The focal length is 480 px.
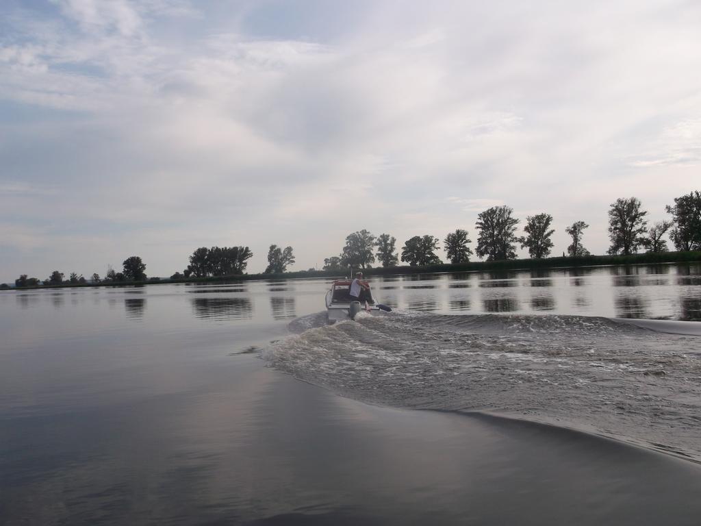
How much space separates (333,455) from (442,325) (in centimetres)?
1319

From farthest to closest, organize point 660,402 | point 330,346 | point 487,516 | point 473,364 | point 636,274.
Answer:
point 636,274, point 330,346, point 473,364, point 660,402, point 487,516

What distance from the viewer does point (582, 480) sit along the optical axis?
15.8ft

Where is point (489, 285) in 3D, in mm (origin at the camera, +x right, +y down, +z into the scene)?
(14559, 2397, 49750)

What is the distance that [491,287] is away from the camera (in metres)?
46.6

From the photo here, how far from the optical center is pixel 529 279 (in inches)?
2469

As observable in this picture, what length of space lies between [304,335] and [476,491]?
12.7 m

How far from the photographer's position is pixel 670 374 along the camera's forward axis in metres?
8.50

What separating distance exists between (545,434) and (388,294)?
123 feet

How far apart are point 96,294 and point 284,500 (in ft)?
263

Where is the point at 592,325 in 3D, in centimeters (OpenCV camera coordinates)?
(778, 201, 1530)

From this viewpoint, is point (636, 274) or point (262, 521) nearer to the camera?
point (262, 521)

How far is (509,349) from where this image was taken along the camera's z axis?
12281mm

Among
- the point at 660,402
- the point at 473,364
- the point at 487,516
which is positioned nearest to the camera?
the point at 487,516

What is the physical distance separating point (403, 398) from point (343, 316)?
1370 centimetres

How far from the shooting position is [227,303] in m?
40.5

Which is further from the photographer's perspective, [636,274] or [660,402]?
[636,274]

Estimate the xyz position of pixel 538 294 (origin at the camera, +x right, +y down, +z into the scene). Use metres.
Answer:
(13.27, 2.20, 33.62)

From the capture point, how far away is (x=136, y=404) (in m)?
8.64

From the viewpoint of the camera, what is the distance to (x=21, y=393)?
991 centimetres

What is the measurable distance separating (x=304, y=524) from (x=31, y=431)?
535cm

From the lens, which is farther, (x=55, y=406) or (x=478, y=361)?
(x=478, y=361)

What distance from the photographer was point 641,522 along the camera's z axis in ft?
13.1
